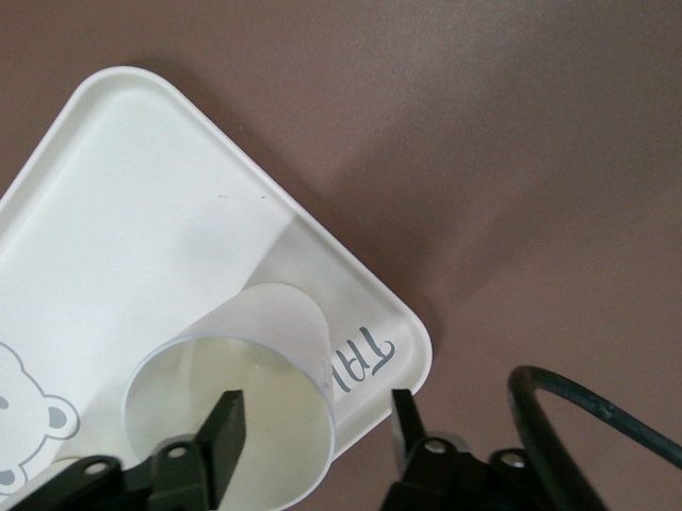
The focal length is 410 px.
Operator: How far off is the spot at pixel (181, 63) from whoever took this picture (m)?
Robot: 0.193 m
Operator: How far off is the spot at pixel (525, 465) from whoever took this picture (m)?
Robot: 0.099 m
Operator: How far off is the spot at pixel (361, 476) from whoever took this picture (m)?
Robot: 0.248 m
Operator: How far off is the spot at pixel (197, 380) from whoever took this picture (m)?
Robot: 0.191 m
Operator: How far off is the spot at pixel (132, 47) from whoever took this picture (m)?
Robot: 0.193 m
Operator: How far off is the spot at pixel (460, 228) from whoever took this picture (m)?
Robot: 0.206 m
